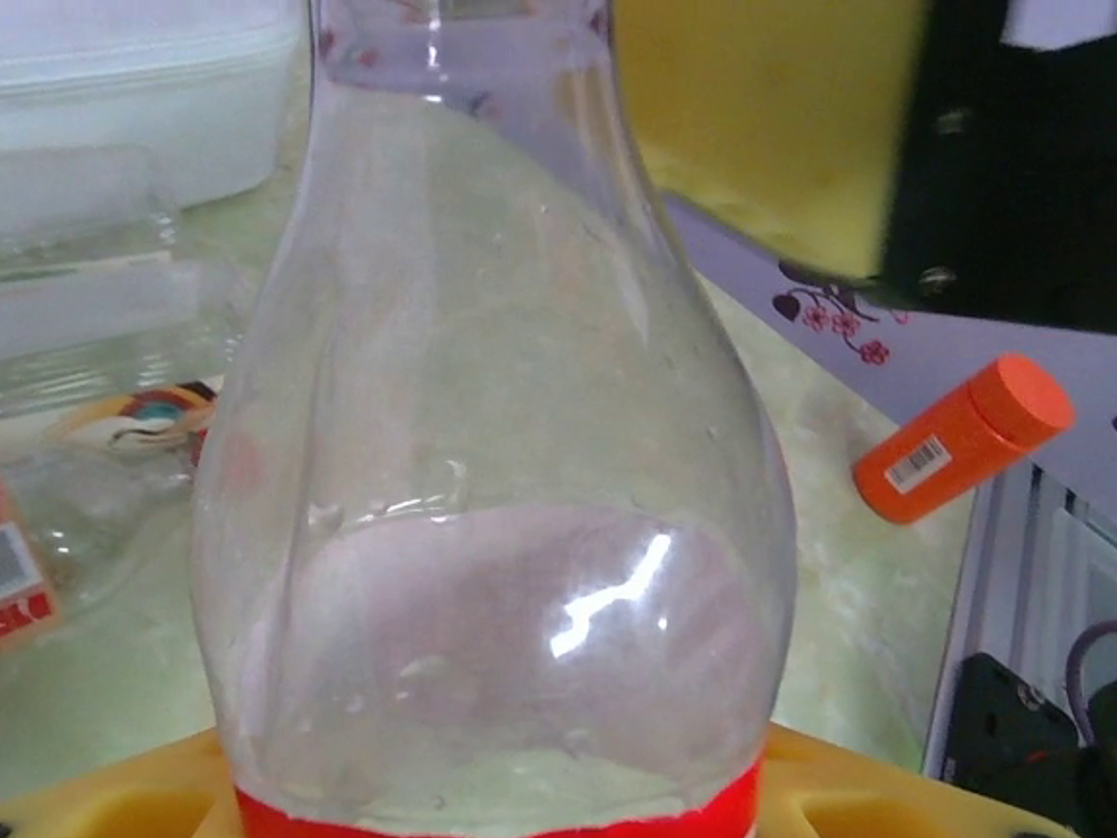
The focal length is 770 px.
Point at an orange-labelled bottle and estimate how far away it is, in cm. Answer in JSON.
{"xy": [1011, 407], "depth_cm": 39.0}
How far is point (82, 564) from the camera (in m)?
0.286
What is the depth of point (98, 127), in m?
0.323
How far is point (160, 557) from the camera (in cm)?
29.8
